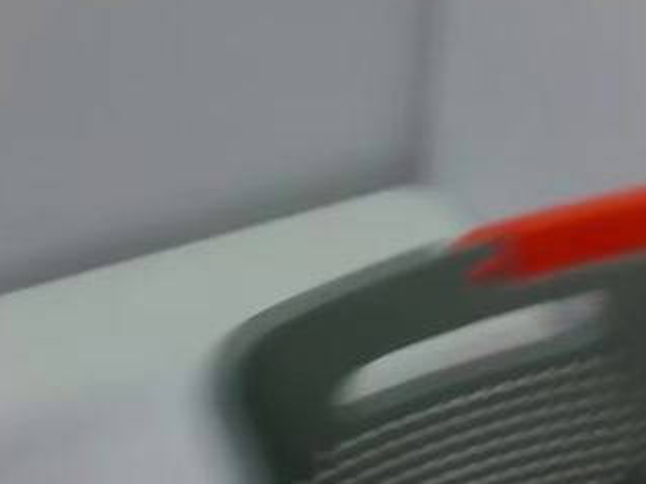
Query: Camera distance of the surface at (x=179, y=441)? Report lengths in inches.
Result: 25.1 inches.
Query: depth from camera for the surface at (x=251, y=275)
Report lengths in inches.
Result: 29.3 inches.
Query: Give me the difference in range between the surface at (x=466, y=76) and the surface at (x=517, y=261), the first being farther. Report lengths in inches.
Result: 11.6 inches.
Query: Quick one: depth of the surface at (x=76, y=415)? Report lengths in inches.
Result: 25.7 inches.
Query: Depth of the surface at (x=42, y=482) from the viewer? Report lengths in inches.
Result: 24.2 inches.
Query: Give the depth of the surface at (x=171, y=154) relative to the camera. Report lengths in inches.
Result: 29.7 inches.
